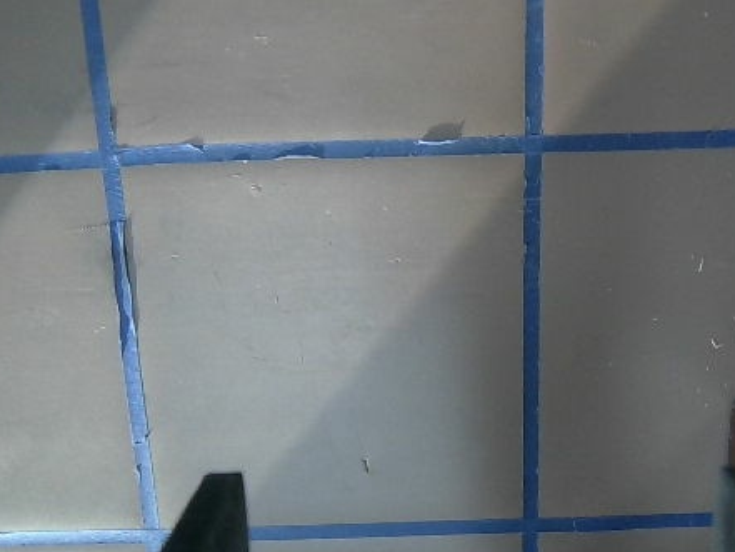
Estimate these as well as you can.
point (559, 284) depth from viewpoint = 44.7 centimeters
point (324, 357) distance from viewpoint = 46.5 centimeters
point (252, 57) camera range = 43.3 centimeters
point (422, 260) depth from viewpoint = 44.9 centimeters
